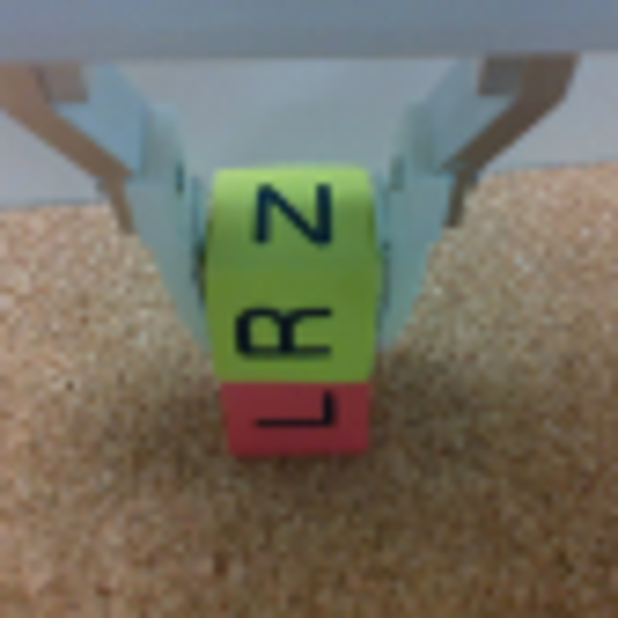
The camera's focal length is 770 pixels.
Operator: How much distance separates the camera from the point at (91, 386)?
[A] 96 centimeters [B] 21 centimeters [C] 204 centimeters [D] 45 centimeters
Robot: B
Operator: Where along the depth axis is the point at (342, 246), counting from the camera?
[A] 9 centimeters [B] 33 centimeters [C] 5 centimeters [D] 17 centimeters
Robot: D
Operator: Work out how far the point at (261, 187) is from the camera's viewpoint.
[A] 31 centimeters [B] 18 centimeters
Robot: B
